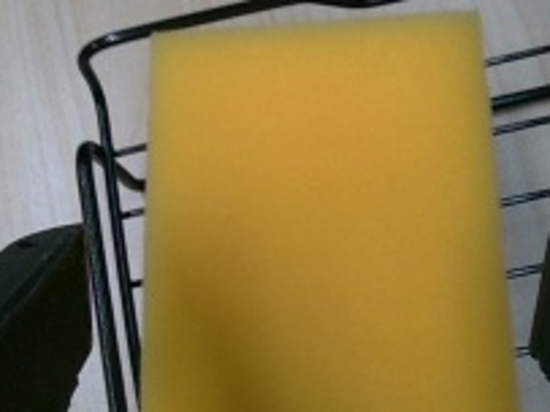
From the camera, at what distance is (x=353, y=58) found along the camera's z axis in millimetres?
121

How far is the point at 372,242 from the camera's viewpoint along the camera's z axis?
0.111 m

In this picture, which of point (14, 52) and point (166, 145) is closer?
point (166, 145)

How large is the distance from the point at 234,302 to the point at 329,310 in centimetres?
1.8

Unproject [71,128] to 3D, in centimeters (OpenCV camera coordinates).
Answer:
(-6.9, -2.6, 19.8)

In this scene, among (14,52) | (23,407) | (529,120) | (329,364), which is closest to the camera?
(23,407)

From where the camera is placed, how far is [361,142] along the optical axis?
0.380 feet

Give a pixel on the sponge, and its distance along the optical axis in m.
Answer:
(318,161), 0.116 m

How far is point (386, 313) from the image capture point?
107 mm

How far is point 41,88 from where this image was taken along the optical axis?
20.3 cm

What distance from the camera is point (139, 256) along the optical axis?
186 millimetres

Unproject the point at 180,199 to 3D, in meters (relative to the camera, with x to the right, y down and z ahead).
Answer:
(-0.019, -0.001, 0.116)

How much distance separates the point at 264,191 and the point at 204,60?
0.032 meters

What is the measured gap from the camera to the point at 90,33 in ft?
0.675

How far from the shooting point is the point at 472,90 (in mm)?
117

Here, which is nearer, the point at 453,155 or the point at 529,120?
the point at 453,155
